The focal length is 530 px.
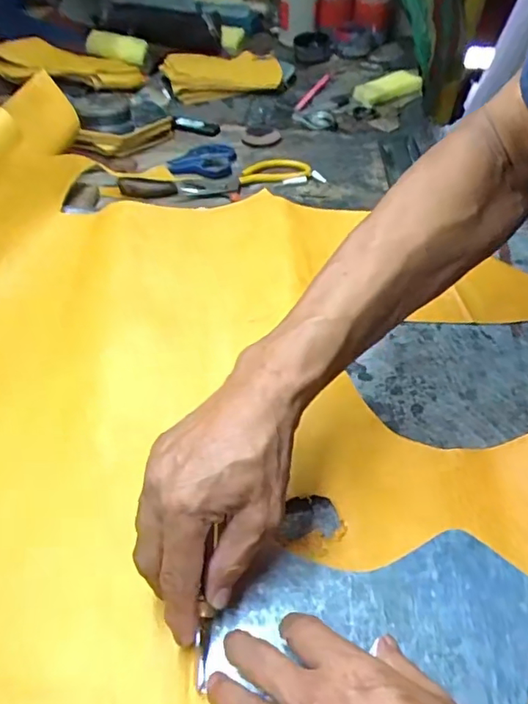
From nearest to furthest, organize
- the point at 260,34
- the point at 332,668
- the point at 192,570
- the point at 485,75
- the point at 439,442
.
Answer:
the point at 332,668, the point at 192,570, the point at 439,442, the point at 260,34, the point at 485,75

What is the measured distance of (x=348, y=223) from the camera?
571 millimetres

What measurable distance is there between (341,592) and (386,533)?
0.168 ft

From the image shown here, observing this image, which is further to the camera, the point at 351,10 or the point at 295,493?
the point at 351,10

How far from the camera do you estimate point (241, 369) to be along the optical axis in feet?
1.05

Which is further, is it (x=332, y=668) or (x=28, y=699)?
(x=28, y=699)

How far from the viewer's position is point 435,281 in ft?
1.13

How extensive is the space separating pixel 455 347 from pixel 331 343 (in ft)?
0.66

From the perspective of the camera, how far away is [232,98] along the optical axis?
0.90 m

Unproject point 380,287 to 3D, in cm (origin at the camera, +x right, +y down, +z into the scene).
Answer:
(7.0, -3.9, 31.8)

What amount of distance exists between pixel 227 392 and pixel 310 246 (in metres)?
0.29

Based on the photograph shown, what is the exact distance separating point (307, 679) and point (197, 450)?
122 millimetres

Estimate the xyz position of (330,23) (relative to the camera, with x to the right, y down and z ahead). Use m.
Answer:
(0.133, -0.659, 1.062)

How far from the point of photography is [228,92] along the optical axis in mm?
891

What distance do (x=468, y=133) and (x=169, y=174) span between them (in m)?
0.46

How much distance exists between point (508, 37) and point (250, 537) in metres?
2.20

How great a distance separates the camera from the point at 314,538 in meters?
0.36

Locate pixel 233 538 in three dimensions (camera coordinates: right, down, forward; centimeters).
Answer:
(-1.7, 10.4, 29.4)

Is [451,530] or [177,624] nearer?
[177,624]

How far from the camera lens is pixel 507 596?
0.33 meters

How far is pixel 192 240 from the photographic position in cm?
55.5

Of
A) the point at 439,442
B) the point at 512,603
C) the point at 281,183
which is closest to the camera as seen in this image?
the point at 512,603

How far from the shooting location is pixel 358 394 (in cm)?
43.6
